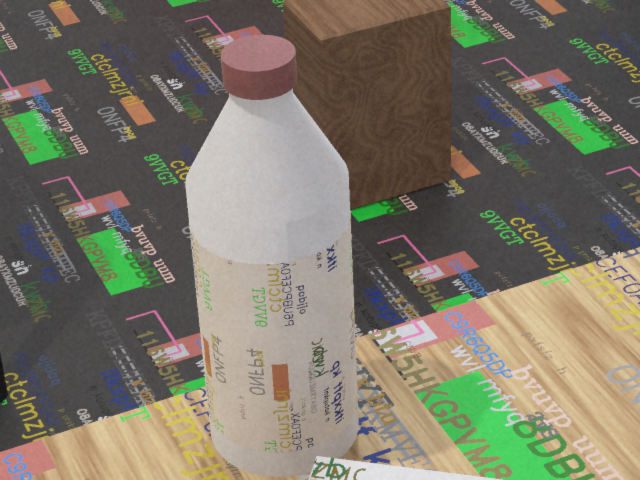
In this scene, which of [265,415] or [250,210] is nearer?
[250,210]

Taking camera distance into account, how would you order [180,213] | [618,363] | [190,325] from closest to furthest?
[618,363], [190,325], [180,213]

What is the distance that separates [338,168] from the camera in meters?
0.742

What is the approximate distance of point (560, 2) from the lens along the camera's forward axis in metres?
2.502

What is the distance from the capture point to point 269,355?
762 mm

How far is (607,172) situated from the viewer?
2.144 meters

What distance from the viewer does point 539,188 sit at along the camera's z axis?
2122mm

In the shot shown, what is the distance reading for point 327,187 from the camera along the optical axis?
0.732 m

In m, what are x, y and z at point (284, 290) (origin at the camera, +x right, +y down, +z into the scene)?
(-0.015, 0.021, 0.743)

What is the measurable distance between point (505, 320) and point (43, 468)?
0.238m

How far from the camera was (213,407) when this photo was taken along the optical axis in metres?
0.802

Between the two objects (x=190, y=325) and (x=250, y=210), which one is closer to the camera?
(x=250, y=210)

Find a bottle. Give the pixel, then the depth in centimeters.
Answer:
(273, 271), 73.6 centimeters

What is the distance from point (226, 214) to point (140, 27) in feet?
5.917

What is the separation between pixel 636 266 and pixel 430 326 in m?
0.117

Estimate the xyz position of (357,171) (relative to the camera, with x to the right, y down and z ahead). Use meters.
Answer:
(0.043, -0.079, 2.071)

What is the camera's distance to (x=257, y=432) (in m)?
0.788

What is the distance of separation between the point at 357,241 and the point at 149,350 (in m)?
0.292
